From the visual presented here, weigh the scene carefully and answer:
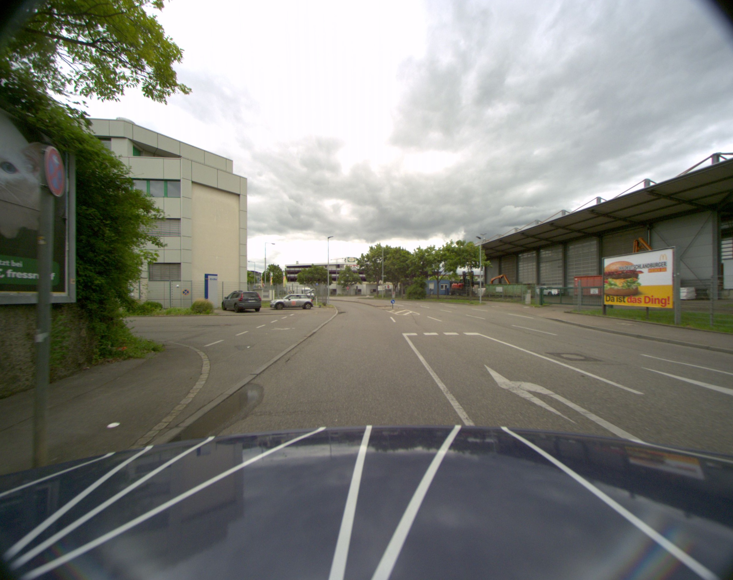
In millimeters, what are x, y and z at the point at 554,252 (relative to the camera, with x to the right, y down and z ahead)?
(28698, -5594, 39628)

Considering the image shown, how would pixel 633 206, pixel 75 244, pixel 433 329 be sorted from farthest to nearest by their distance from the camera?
pixel 633 206 > pixel 433 329 > pixel 75 244

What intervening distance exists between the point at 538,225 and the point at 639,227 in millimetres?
9492

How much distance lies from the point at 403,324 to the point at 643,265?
11774 mm

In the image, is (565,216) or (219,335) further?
(565,216)

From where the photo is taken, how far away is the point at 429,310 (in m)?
20.2

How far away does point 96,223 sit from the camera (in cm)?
555

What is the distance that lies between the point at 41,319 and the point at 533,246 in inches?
2037

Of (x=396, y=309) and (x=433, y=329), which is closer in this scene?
(x=433, y=329)

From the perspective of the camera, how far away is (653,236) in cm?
2711

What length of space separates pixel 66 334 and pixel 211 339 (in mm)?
5155

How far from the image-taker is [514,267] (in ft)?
159

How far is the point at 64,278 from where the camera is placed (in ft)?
14.9

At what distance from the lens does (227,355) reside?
721 centimetres

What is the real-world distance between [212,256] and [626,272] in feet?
101

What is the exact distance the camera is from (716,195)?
21.2m

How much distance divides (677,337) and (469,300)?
24.7 metres

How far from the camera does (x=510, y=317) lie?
1554 cm

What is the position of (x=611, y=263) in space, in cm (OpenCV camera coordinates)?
(1337, -143, 1413)

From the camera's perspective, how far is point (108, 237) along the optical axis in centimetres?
548

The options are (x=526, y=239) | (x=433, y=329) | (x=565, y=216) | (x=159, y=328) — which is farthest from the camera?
(x=526, y=239)

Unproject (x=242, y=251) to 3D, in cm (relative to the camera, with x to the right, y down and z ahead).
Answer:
(-1281, -392, 2746)

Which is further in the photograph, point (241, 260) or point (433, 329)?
point (241, 260)
